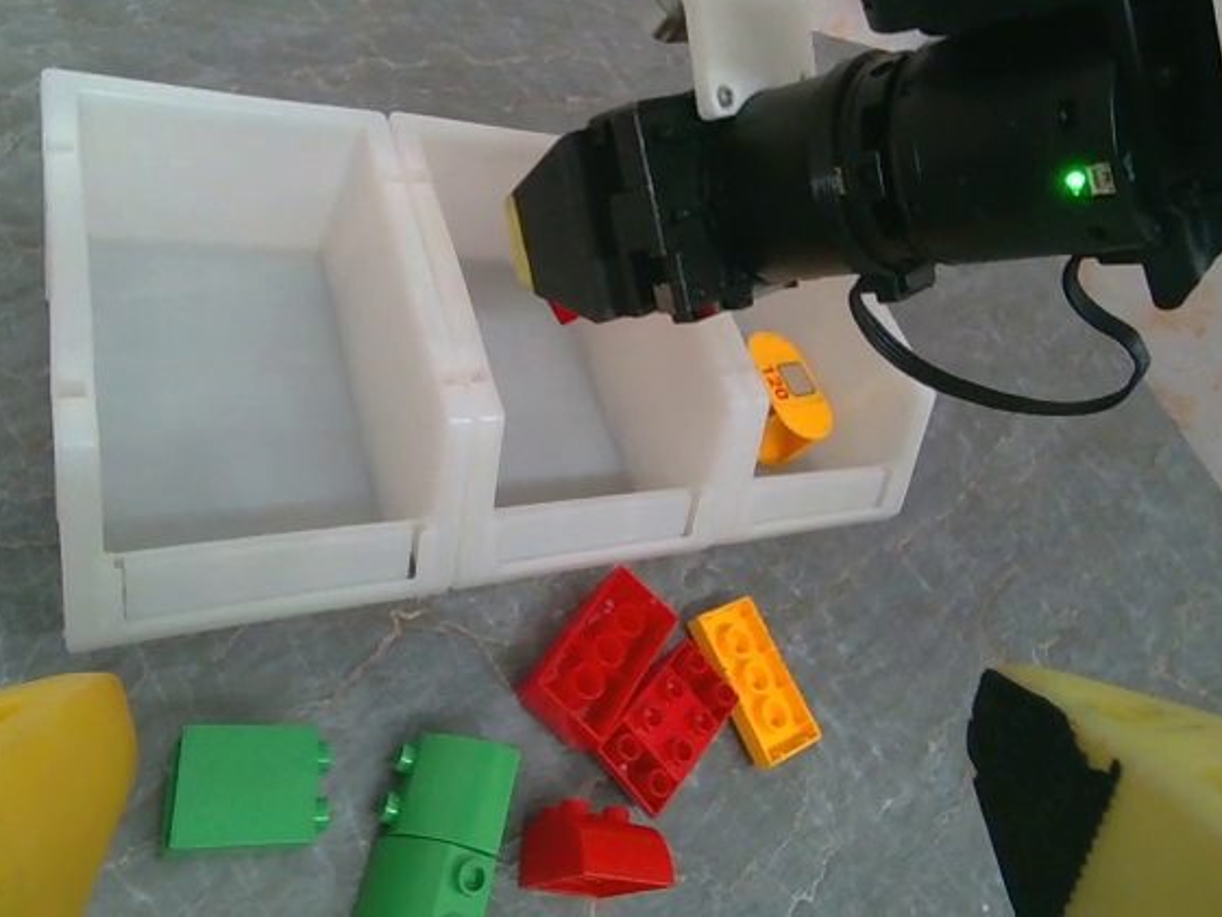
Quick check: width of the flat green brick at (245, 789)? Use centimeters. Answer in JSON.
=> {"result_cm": 4}
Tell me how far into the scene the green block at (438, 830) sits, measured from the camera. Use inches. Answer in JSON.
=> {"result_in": 10}
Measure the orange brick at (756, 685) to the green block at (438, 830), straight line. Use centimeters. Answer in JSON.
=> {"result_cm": 16}
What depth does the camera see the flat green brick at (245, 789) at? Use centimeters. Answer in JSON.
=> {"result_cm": 24}
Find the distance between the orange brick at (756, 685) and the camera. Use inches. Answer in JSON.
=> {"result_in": 14}
